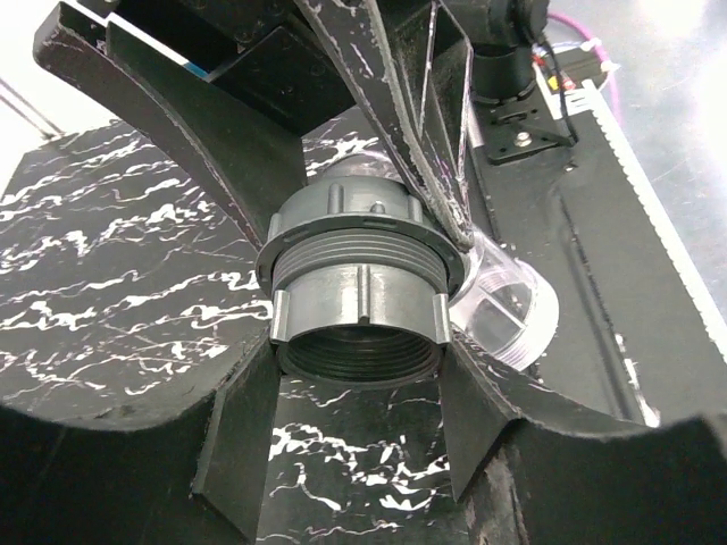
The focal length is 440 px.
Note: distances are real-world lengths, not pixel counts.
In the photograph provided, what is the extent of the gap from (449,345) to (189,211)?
499 millimetres

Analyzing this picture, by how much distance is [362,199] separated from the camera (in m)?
0.130

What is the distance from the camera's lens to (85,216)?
62.0 cm

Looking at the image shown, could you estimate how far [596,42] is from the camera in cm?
46.2

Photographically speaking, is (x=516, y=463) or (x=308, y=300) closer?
(x=516, y=463)

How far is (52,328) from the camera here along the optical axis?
52.5 cm

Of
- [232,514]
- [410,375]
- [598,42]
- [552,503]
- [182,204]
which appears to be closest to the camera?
[552,503]

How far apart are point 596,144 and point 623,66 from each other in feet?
0.356

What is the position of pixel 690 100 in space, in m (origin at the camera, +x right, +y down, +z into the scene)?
(0.296, -0.160, 0.398)

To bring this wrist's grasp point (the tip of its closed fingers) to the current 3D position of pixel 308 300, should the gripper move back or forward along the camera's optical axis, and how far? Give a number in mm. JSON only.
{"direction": "back", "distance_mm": 28}

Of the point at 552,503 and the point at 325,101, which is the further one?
the point at 325,101

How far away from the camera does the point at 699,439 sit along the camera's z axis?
39 mm

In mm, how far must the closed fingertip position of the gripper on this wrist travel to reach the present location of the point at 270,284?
35

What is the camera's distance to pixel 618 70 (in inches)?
17.40

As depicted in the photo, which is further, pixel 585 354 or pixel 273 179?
pixel 585 354

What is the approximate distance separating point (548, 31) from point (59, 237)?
27.01 inches

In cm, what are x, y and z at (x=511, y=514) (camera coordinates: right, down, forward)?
(2.5, 4.1, 7.6)

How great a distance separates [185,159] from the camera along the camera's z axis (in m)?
0.155

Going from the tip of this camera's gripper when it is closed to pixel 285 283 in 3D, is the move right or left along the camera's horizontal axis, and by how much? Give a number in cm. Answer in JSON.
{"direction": "left", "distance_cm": 2.2}

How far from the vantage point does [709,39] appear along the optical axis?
16.68 inches

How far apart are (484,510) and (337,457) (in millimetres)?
272

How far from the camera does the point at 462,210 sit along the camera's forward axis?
0.467 feet

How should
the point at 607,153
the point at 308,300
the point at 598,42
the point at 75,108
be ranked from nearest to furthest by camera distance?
1. the point at 308,300
2. the point at 607,153
3. the point at 598,42
4. the point at 75,108

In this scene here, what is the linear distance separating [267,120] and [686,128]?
38.6 centimetres

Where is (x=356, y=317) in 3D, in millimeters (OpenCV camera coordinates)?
(-2, 10, 113)

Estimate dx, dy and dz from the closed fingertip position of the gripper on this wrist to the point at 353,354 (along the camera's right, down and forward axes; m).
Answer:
(-0.002, 0.008, 0.006)

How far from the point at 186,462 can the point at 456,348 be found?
7.6 cm
